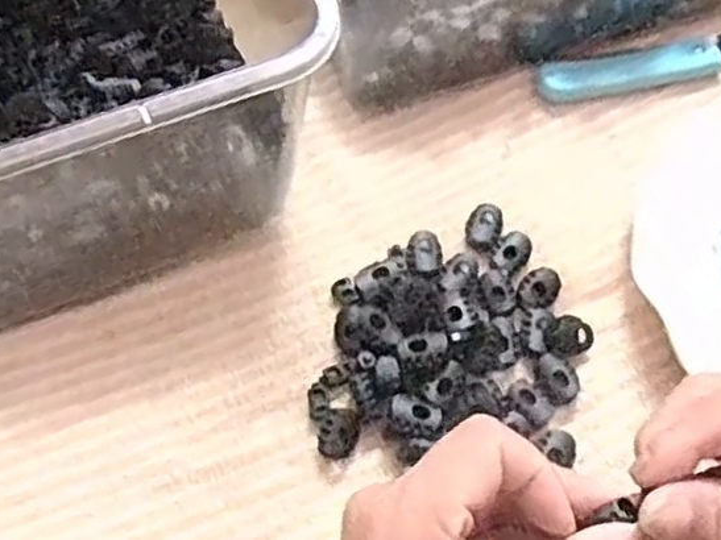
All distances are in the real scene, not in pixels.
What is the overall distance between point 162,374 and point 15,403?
0.216 ft

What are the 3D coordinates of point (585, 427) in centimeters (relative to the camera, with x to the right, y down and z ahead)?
(9.8, 6.9, 36.8)

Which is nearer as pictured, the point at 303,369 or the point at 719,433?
the point at 719,433

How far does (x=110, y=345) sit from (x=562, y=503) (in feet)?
0.699

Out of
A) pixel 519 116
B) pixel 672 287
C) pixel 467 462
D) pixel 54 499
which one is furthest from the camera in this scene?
pixel 519 116

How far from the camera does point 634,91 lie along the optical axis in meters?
0.447

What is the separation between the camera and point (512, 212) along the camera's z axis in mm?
413

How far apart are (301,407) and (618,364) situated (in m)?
0.143

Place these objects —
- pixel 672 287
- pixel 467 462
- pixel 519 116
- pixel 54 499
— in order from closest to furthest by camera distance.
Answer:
pixel 467 462 → pixel 54 499 → pixel 672 287 → pixel 519 116

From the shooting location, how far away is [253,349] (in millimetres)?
384

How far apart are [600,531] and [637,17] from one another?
0.898ft

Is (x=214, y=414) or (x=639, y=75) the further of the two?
(x=639, y=75)

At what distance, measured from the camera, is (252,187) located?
38.4 centimetres

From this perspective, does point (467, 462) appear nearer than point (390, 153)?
Yes

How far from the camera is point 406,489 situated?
10.31 inches

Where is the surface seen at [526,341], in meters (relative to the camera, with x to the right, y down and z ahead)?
(0.075, 0.032, 0.379)

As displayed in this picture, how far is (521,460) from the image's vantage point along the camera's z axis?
0.270 meters

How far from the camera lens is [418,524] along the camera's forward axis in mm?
256

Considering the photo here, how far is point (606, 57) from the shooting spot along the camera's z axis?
44.2cm

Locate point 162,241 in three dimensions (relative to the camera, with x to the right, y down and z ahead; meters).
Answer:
(-0.086, -0.012, 0.367)

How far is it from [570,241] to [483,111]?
0.287 ft

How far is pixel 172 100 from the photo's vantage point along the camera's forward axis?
0.879 ft

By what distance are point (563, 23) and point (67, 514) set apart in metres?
0.327
